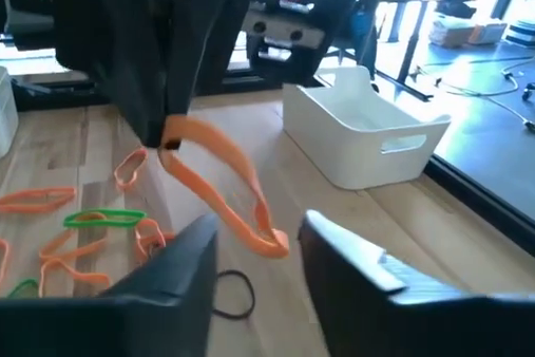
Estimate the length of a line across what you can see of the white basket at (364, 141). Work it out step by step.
Real size ≈ 19.8 cm
Opposite edges: (284, 89), (422, 167)
Size in pixels = √((422 - 284)² + (167 - 89)²) = 159 px
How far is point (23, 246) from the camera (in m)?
0.307
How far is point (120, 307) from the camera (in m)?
0.034
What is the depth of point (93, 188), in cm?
38.2
